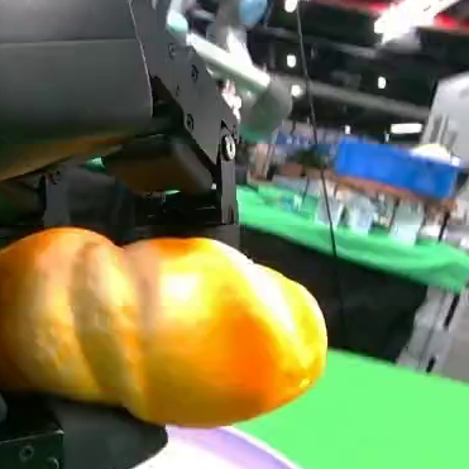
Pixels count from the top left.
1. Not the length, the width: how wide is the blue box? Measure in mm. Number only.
69
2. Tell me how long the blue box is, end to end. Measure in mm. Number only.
234
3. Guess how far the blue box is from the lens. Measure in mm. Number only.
976
